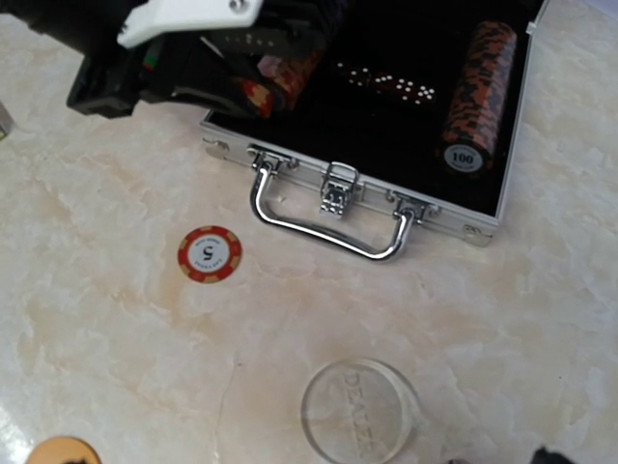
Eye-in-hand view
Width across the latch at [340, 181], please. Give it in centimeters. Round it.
2 cm.

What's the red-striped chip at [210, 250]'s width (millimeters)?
41 mm.

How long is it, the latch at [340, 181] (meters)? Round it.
0.03 m.

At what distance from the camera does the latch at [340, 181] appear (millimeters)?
303 mm.

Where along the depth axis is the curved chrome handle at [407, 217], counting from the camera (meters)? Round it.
0.29 m.

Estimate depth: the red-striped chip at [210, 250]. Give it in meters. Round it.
0.31 m.

